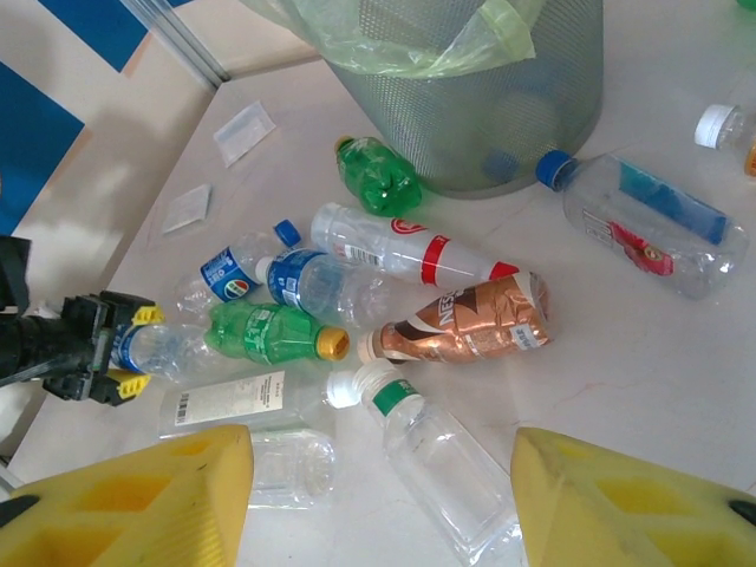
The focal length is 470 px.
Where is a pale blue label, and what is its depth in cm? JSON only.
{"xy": [225, 277], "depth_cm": 51.0}
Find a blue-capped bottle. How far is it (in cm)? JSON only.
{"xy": [676, 236], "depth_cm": 30.4}
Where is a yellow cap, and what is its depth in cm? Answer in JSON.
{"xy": [332, 337], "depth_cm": 41.2}
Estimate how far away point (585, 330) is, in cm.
35.4
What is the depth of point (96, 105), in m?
0.73
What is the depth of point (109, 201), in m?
0.76
